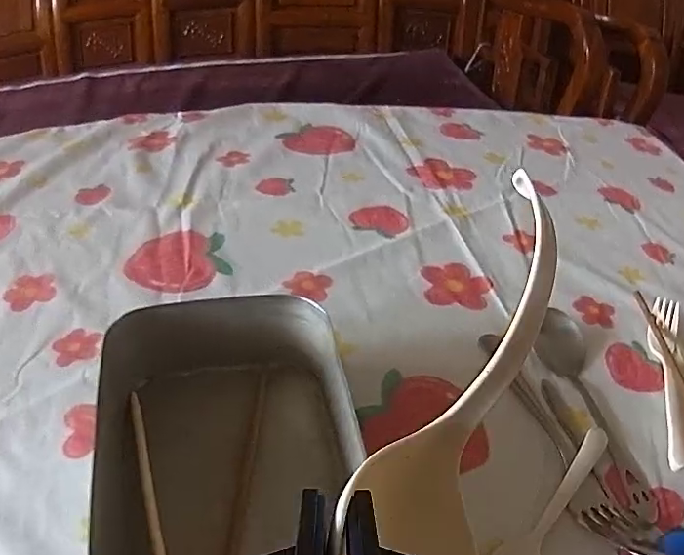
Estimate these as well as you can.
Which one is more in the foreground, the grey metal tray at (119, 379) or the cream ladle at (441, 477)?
cream ladle
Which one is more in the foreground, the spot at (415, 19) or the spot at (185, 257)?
spot at (185, 257)
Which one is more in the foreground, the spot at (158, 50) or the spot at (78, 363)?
spot at (78, 363)
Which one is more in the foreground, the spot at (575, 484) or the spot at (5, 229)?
spot at (575, 484)
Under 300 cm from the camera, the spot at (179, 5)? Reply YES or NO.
YES
